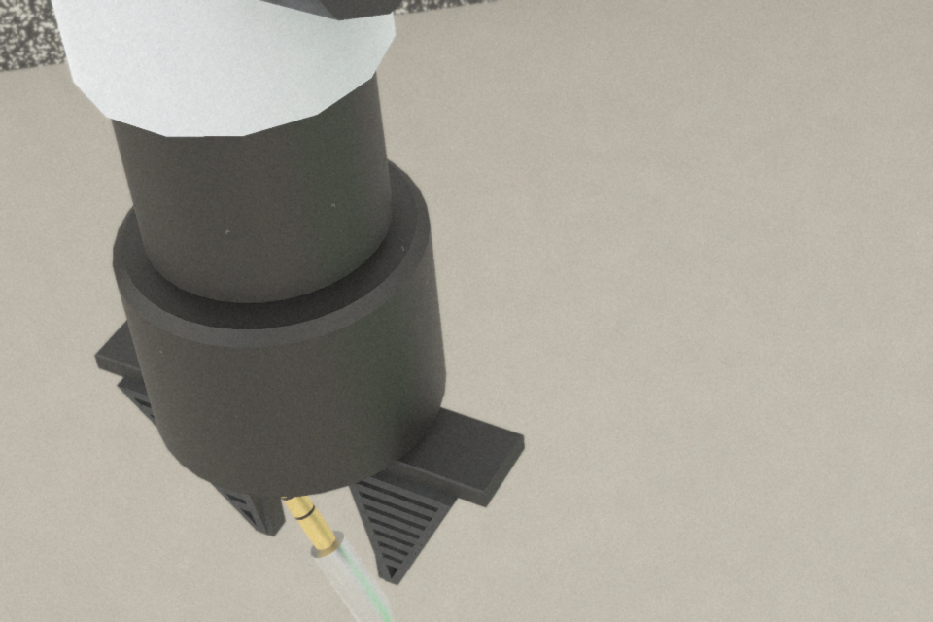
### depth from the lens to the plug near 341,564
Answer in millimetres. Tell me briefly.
The depth of the plug near 341,564 is 488 mm.

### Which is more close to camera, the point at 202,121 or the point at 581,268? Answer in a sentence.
Comparing how far the point at 202,121 and the point at 581,268 are from the camera, the nearer is the point at 202,121.

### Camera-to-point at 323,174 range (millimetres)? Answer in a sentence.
From the viewpoint of this photo, the point at 323,174 is 369 mm away.

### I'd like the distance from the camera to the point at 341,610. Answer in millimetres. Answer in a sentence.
The z-distance from the camera to the point at 341,610 is 1779 mm.

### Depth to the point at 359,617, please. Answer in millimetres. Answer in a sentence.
Along the camera's viewing axis, the point at 359,617 is 498 mm out.

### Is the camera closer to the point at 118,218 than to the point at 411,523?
No.

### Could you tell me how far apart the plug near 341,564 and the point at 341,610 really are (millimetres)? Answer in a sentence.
From the plug near 341,564 to the point at 341,610 it is 1315 mm.

